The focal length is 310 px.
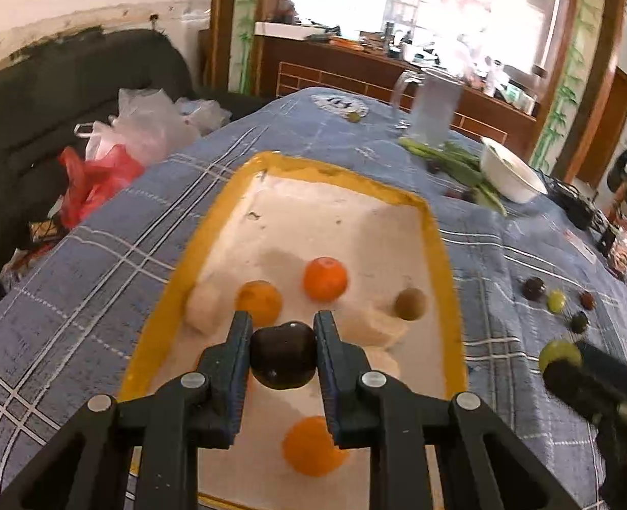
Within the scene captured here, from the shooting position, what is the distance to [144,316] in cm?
19.4

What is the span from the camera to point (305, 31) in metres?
0.97

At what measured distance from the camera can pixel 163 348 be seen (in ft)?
0.52

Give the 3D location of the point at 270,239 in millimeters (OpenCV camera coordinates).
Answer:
(-38, -13, 275)

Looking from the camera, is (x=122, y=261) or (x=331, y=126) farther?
(x=331, y=126)

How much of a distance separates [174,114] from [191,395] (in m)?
0.75

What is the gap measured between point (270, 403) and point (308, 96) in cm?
59.4

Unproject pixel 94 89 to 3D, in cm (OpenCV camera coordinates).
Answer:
(-67.3, -51.4, 69.5)

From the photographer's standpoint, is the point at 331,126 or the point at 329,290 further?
the point at 331,126

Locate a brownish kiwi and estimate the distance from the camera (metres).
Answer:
(410, 303), 0.192 metres

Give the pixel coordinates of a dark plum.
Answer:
(283, 354)

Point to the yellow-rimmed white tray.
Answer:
(436, 247)

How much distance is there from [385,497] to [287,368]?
6.5cm

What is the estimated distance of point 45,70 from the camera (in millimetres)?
522

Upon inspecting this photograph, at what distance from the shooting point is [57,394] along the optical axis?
4.92 inches

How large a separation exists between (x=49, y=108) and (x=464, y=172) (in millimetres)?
1021

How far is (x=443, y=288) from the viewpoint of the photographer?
23.8cm

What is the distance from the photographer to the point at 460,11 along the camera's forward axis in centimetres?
87.4

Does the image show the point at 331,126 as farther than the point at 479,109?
No

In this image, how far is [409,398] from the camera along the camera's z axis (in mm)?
73
